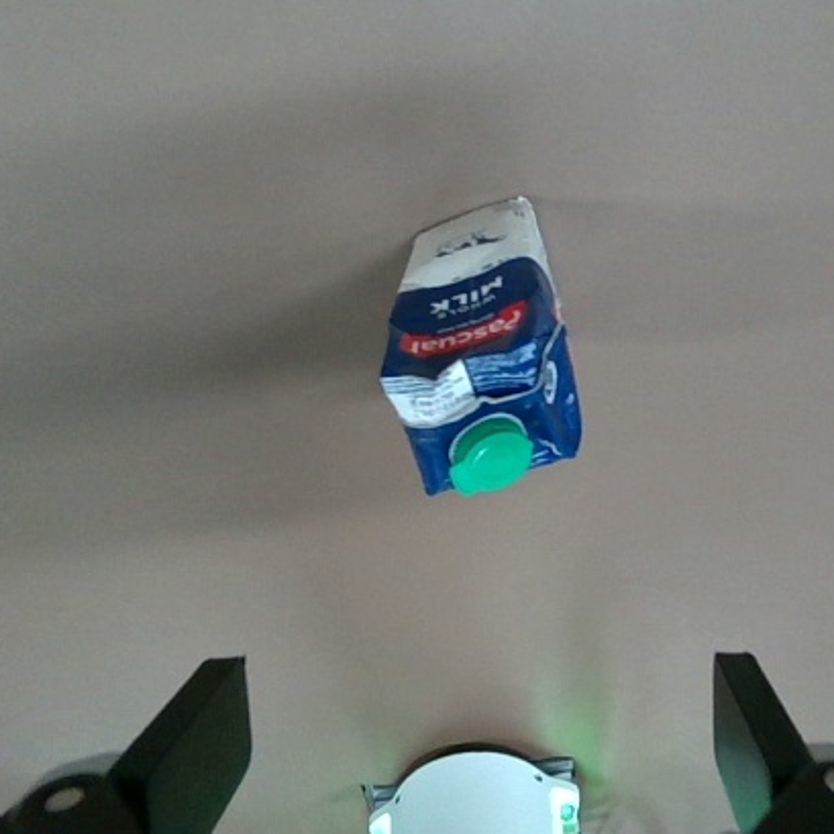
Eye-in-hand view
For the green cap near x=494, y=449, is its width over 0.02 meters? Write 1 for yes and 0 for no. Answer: 1
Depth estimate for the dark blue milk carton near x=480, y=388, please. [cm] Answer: 30.7 centimeters
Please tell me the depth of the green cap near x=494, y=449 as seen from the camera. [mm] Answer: 315 millimeters
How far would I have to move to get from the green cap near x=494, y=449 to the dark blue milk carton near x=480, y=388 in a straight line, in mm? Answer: 26 millimeters
